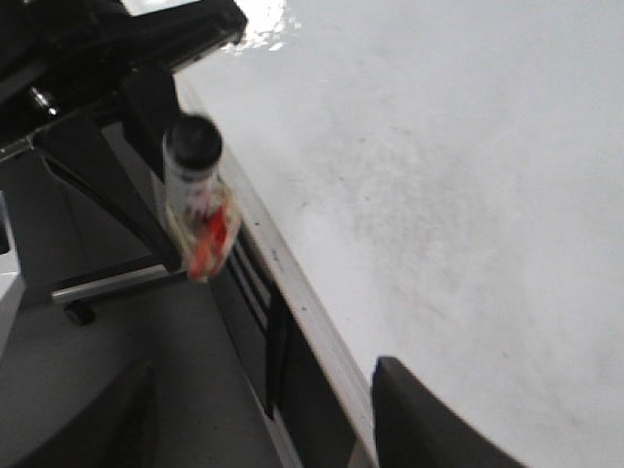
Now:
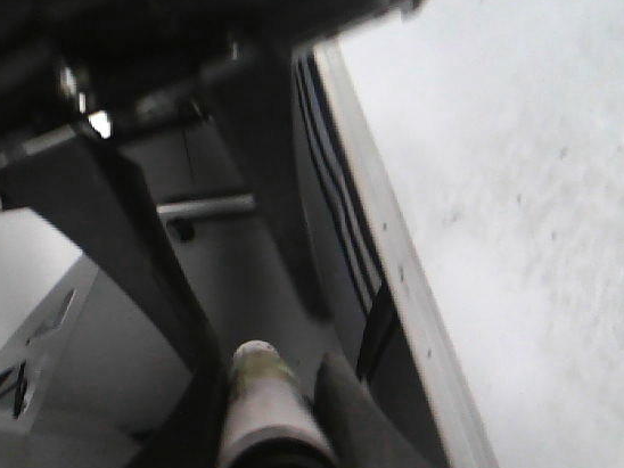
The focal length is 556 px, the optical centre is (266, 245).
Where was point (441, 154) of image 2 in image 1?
[287, 162]
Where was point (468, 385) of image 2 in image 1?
[332, 320]
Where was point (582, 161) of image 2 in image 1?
[376, 144]
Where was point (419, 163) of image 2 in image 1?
[273, 172]
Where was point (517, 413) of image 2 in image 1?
[366, 327]
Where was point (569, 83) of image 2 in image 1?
[360, 96]
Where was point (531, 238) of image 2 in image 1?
[354, 204]
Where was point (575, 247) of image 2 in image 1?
[381, 202]
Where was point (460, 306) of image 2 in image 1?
[318, 266]
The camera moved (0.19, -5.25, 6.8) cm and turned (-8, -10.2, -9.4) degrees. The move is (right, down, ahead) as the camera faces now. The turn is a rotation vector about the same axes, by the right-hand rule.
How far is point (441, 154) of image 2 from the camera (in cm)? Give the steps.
Match in image 1: (287, 162)
Lens distortion: small
Corrected for the turn = (287, 162) rotated by (8, 10.2, 9.4) degrees = (411, 91)
Parallax in y = 91 − 154 = -63 px
Pixels from centre = 91 − 245 = -154 px
Depth = (focal length × move down − pixels from centre × move ahead) / parallax = (556 × (-5.25) − (-154) × 6.8) / (-63) = (-2919 − (-1047.2)) / (-63) = -1871.8 / (-63) = 29.7 cm
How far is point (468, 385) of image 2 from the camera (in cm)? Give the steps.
Match in image 1: (332, 320)
Lens distortion: small
Corrected for the turn = (332, 320) rotated by (8, 10.2, 9.4) degrees = (427, 262)
Parallax in y = 262 − 385 = -123 px
Pixels from centre = 262 − 245 = 17 px
Depth = (focal length × move down − pixels from centre × move ahead) / parallax = (556 × (-5.25) − 17 × 6.8) / (-123) = (-2919 − 115.6) / (-123) = -3034.6 / (-123) = 24.7 cm
